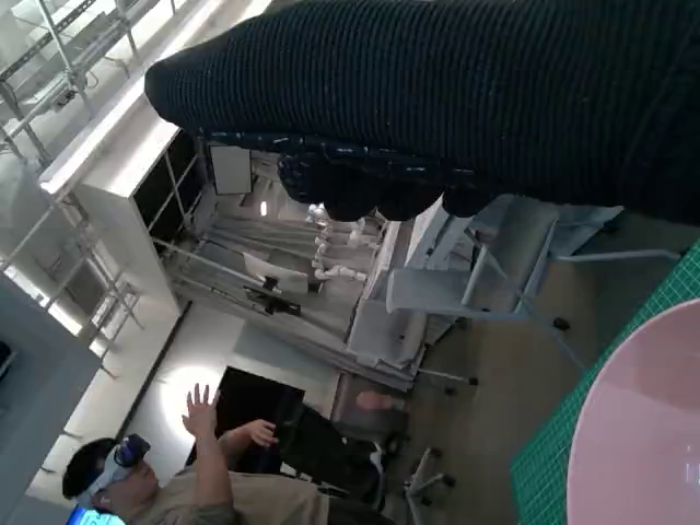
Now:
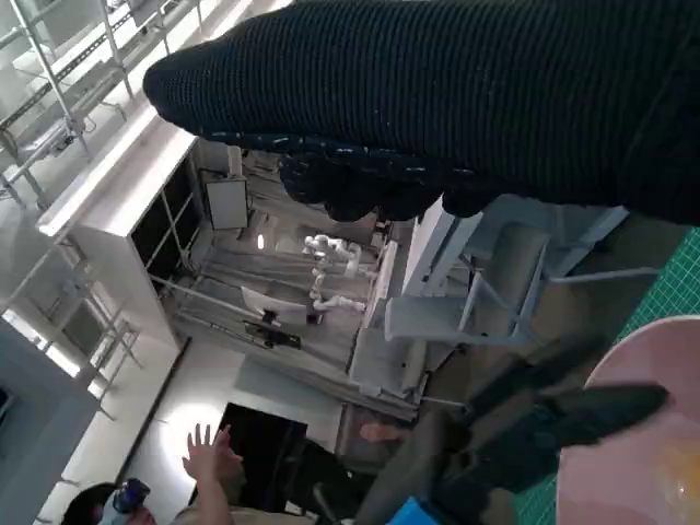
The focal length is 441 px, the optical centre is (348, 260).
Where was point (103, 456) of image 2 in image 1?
[104, 412]
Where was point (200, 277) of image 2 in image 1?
[202, 241]
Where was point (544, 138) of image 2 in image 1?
on the gripper
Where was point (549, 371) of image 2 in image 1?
moved
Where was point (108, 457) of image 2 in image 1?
[110, 414]
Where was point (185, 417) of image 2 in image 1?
[185, 377]
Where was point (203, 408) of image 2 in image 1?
[203, 370]
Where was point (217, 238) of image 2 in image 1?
[220, 204]
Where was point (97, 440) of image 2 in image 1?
[99, 397]
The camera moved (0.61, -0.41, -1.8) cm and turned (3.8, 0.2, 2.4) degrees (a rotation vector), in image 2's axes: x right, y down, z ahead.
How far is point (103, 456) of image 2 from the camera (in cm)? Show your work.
Match in image 1: (104, 412)
Lens distortion: small
With the camera's turn undone = (104, 412) rotated by (-3.8, -0.2, -2.4) degrees = (103, 456)
Disparity in x = 103 - 103 = 0 px, too small to triangulate
Depth by eye ~ 358.6 cm
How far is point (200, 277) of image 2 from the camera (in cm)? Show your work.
Match in image 1: (202, 241)
Lens distortion: small
With the camera's turn undone = (202, 241) rotated by (-3.8, -0.2, -2.4) degrees = (200, 276)
Disparity in y = 276 - 277 = -1 px, too small to triangulate
Depth by eye ~ 411.2 cm
